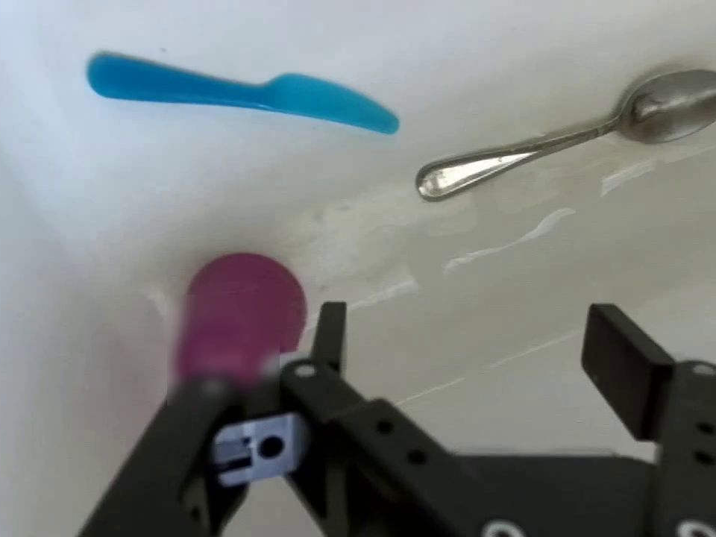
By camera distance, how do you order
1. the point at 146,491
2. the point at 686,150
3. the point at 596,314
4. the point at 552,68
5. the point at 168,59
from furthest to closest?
the point at 686,150 → the point at 552,68 → the point at 168,59 → the point at 596,314 → the point at 146,491

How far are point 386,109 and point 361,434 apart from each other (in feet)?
0.878

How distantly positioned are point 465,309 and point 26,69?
0.968 ft

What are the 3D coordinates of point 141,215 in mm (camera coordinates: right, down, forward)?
(-130, -32, 329)

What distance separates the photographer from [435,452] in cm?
8.7

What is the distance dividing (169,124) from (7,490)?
0.652ft

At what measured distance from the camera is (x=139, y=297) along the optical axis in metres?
0.339

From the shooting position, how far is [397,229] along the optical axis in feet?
1.156

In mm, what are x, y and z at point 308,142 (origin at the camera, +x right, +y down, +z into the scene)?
(-30, -75, 329)

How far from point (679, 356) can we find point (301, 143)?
0.912 feet

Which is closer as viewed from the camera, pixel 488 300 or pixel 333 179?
pixel 333 179

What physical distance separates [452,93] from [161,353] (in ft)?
0.794

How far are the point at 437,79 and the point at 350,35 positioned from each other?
2.25 inches

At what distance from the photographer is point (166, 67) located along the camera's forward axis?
0.306 metres

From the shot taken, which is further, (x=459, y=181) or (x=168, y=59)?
(x=459, y=181)

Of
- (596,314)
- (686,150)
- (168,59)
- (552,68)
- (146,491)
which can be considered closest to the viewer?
(146,491)

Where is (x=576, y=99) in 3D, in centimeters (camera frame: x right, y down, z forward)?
(13.6, -10.5, 33.9)

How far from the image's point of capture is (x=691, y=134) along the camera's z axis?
353 mm

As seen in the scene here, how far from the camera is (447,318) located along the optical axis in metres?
0.372

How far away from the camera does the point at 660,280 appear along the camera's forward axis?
379 mm

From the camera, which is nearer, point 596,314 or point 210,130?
point 596,314

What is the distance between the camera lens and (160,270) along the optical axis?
340 millimetres

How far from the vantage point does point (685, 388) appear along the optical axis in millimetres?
112
